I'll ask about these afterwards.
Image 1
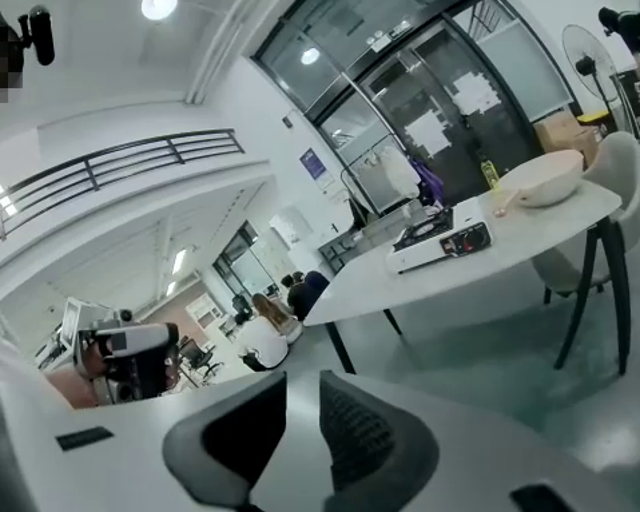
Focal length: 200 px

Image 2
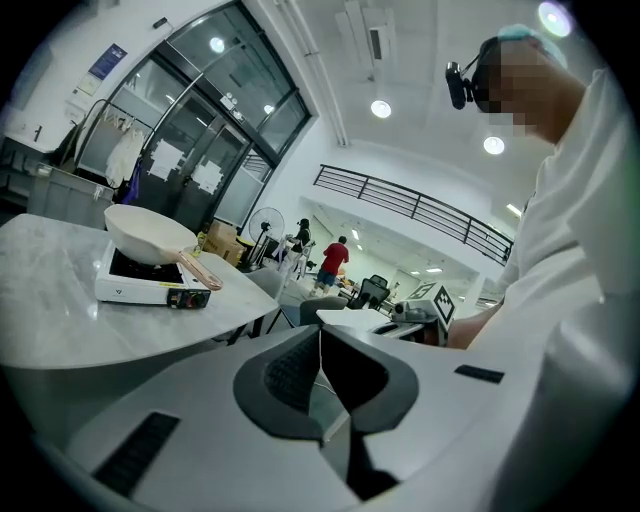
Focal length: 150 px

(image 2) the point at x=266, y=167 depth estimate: 3.4 m
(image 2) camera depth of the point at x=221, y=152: 2.3 m
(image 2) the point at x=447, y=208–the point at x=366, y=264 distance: 4.1 m
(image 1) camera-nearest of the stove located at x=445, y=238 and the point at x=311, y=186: the stove located at x=445, y=238
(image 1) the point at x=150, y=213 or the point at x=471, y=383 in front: the point at x=471, y=383
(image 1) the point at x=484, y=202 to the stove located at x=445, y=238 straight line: 0.5 m
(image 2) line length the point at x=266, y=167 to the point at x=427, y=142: 4.3 m
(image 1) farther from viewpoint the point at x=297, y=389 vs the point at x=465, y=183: the point at x=465, y=183
